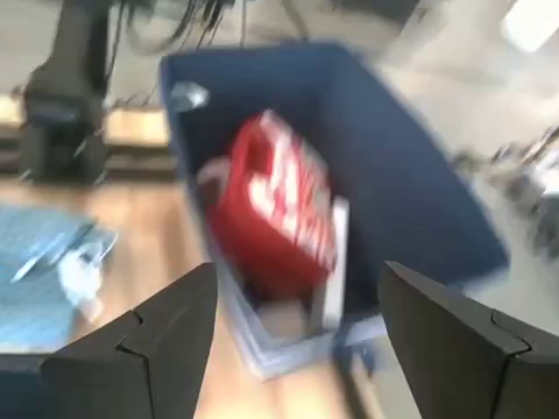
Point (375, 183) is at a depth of 0.533 meters.
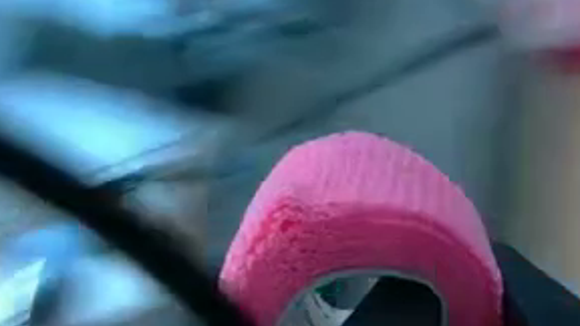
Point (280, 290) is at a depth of 0.089 meters.
